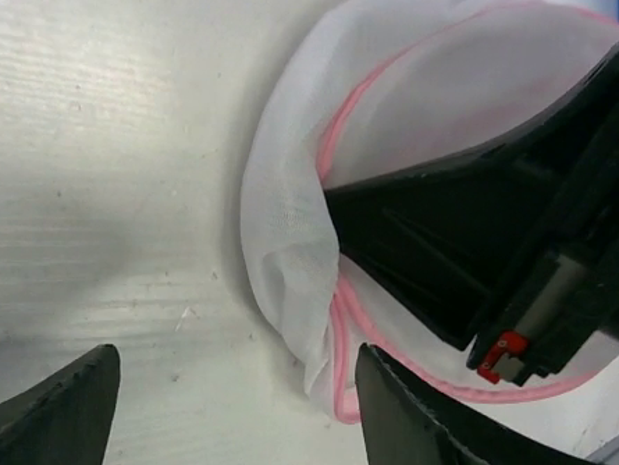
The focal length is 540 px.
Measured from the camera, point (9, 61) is 0.142 m away.
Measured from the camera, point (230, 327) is 0.206 m away.
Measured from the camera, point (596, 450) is 0.550 m away.
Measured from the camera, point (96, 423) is 0.118 m away.
